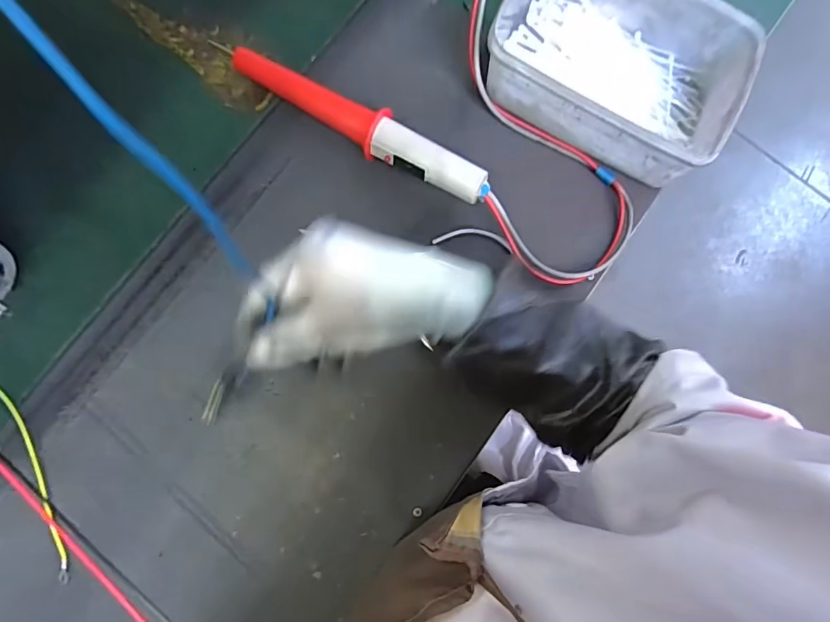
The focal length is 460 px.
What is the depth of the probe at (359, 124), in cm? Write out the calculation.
Opposite edges: (237, 47), (483, 200)
Real size ~ 26.4 cm
Size in the image = sqrt((483 - 237)**2 + (200 - 47)**2) = 290 px
Distance = focal length * real size / size in the image = 460 * 26.4 / 290 = 41.9 cm
